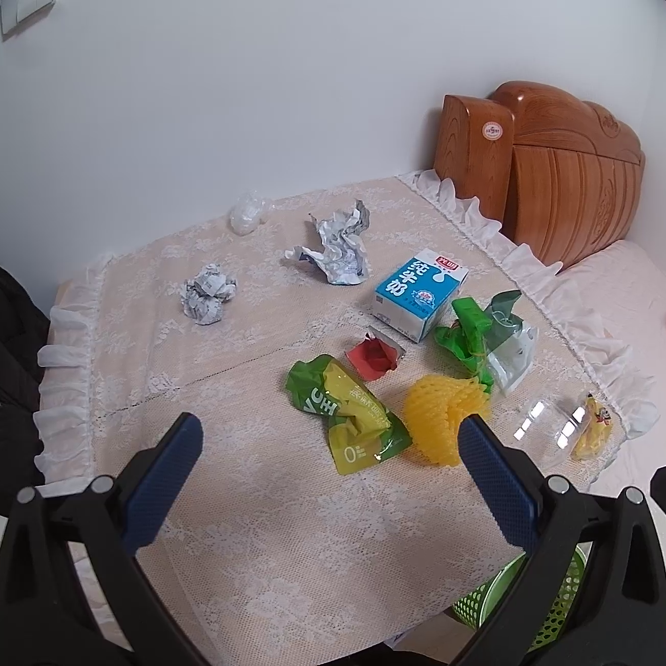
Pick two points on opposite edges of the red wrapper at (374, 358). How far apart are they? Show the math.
Real span ≈ 3.9 cm
Edges: (359, 342), (387, 373)
Apparent span = √((387 − 359)² + (373 − 342)²) = 42 px
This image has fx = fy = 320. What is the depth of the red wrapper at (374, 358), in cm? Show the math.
Depth = focal length × real span ÷ apparent span = 320 × 3.9 ÷ 42 = 29.7 cm
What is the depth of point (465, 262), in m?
0.412
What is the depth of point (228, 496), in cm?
23.4
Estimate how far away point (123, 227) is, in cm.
41.5
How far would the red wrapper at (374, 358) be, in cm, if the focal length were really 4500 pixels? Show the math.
Depth = focal length × real span ÷ apparent span = 4500 × 3.9 ÷ 42 = 417.9 cm
